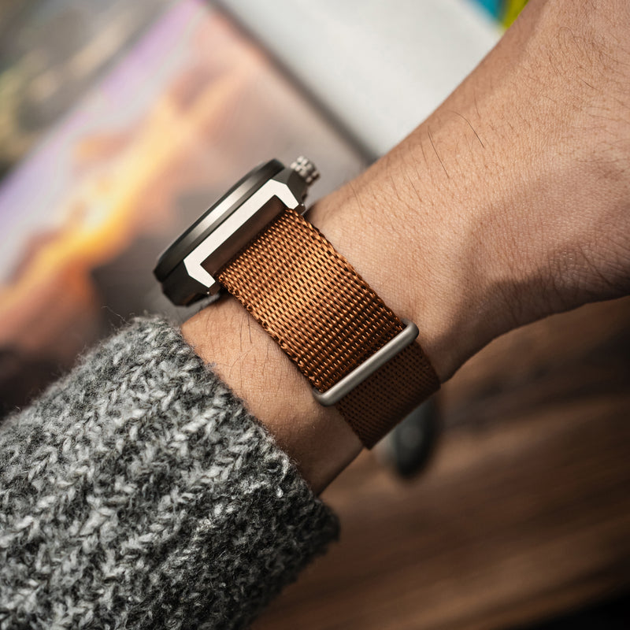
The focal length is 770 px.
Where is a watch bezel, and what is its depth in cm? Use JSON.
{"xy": [215, 217], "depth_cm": 17.0}
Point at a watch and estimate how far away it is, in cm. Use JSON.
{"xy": [302, 298], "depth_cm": 16.9}
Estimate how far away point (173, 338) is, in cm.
16.7
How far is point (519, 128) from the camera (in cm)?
18.1
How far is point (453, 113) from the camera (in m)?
0.192
